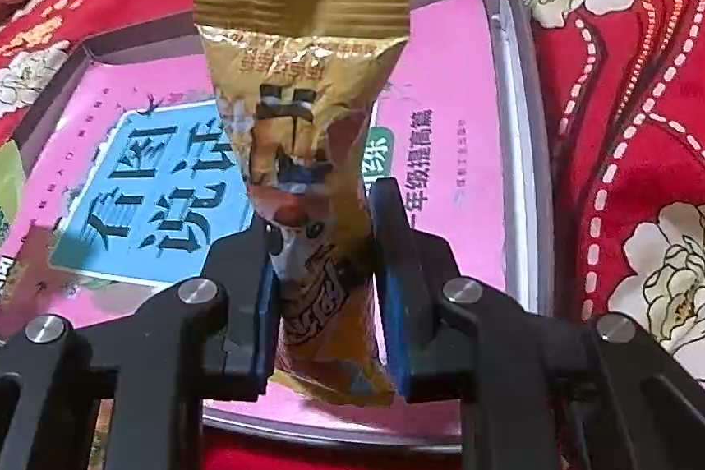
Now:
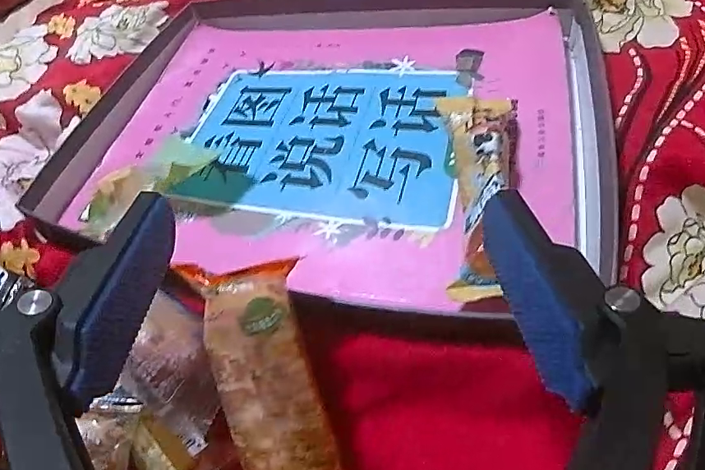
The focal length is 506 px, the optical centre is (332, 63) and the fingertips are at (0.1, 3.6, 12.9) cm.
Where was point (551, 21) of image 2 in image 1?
[472, 0]
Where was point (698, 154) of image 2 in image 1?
[677, 159]
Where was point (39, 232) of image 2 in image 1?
out of view
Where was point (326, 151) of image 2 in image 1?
[206, 203]
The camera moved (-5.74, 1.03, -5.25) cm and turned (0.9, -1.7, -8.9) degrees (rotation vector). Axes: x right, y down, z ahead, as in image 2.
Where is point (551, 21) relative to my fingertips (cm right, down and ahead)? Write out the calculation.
In image 1: (472, 0)
Lens distortion: too large to triangulate
Depth ≈ 30.2 cm
Right of the camera ≈ 14.0 cm
Down from the camera ≈ -2.7 cm
Offset = (right, down, depth) - fingertips = (14.0, -2.7, 30.2) - (0.1, 3.6, 12.9) = (13.9, -6.3, 17.3) cm
If I closed now, would that point be between the fingertips? no
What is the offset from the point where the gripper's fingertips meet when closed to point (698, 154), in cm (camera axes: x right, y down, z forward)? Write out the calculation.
In image 1: (677, 159)
Lens distortion: large, but it mostly cancels out here
Corrected for the turn = (677, 159) rotated by (-0.9, 1.7, 8.9) degrees = (681, 224)
Disparity in y = 224 - 154 = 70 px
Pixels from centre = 224 - 63 = 161 px
Depth = (focal length × move down - pixels from centre × move ahead) / disparity = (506 × 1.03 - 161 × (-5.25)) / 70 = (521.18 - (-845.25)) / 70 = 1366.43 / 70 = 19.5 cm
Right of the camera ≈ 17.7 cm
Down from the camera ≈ 4.4 cm
Offset = (right, down, depth) - fingertips = (17.7, 4.4, 19.5) - (0.1, 3.6, 12.9) = (17.6, 0.8, 6.6) cm
If I closed now, would that point be between the fingertips? no
